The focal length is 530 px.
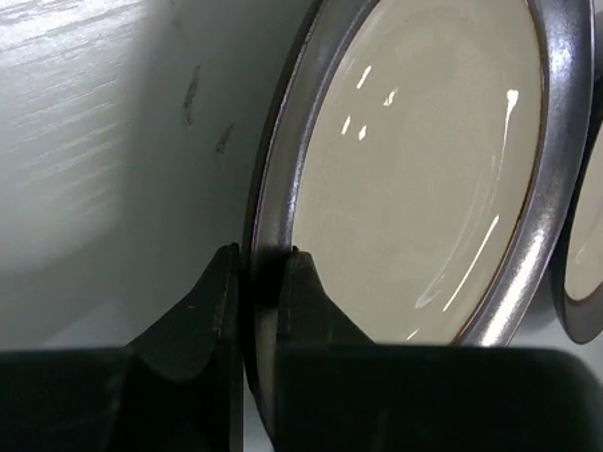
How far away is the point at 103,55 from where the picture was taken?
0.117 m

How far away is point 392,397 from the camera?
1.27 inches

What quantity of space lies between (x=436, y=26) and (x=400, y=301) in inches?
4.26

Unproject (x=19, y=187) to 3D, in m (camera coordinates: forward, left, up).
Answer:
(0.114, 0.062, 0.008)

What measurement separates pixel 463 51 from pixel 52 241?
15.5 centimetres

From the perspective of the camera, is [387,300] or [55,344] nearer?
[55,344]

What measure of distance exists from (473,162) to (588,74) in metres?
0.068

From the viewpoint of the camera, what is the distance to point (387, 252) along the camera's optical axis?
204mm

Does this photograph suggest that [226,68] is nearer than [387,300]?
Yes

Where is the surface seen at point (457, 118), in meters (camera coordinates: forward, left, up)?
(0.208, -0.062, 0.043)

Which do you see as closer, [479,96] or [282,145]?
[282,145]

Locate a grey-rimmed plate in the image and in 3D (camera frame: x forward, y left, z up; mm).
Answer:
[433, 131], at (201, -51, 36)

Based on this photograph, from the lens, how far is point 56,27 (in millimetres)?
109

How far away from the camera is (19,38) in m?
0.105

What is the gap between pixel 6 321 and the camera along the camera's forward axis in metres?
0.121

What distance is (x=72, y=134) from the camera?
0.387 feet

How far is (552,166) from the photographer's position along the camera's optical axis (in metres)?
0.245

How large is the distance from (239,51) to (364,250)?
8.6 centimetres
